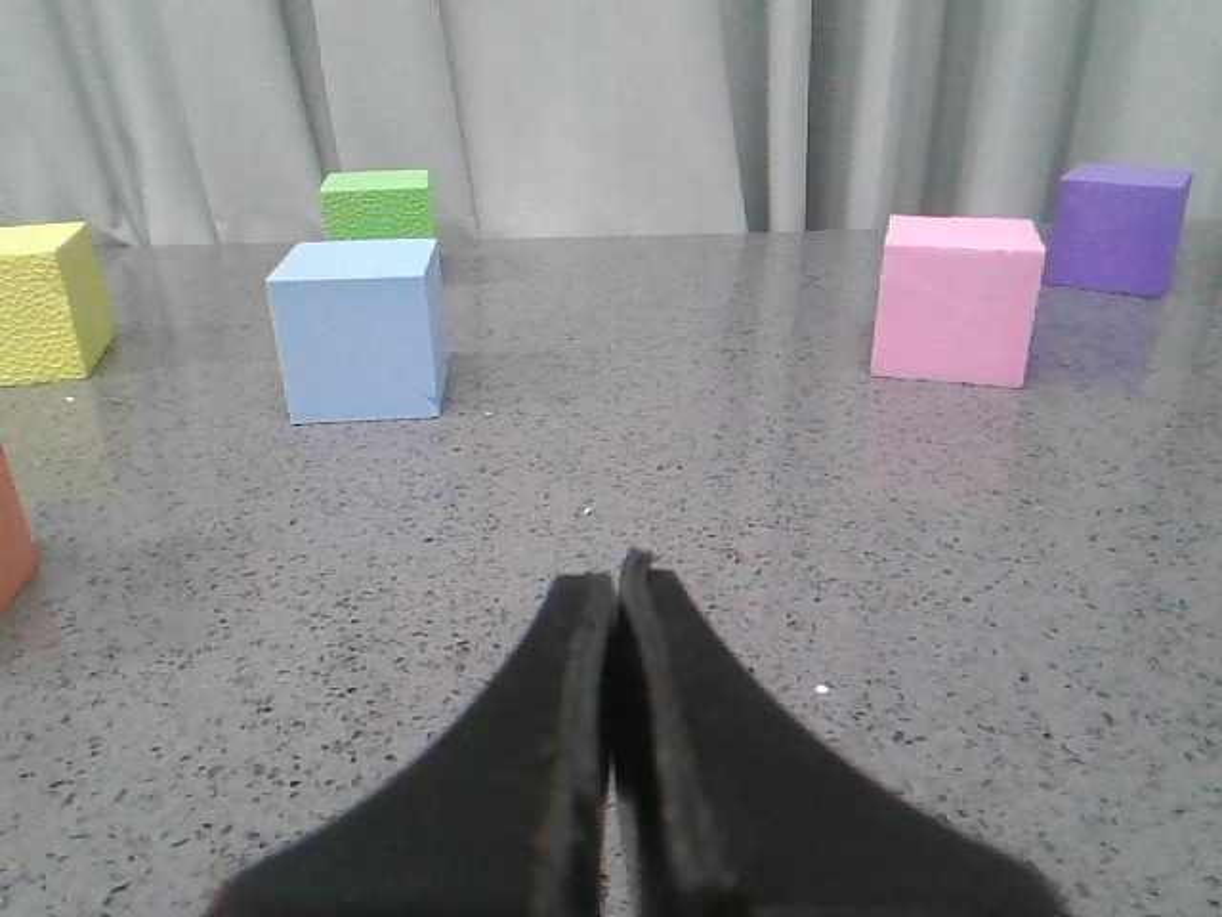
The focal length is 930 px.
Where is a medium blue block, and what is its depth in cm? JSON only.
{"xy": [354, 304], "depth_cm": 36.5}
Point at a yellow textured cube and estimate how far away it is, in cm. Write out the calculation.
Pixel: (58, 323)
Opposite edges: (57, 224), (57, 379)
Apparent size = 379 - 224 = 155 px
Actual size ≈ 7.6 cm
Depth = focal length · actual size / apparent size = 930 · 7.6 / 155 = 45.6 cm
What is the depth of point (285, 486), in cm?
33.6
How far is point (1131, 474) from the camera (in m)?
0.33
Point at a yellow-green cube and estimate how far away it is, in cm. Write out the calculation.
Pixel: (367, 205)
Opposite edges: (321, 206), (430, 203)
Apparent size = √((430 - 321)² + (206 - 203)²) = 109 px
Actual size ≈ 6.0 cm
Depth = focal length · actual size / apparent size = 930 · 6.0 / 109 = 51.2 cm
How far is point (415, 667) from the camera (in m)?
0.24
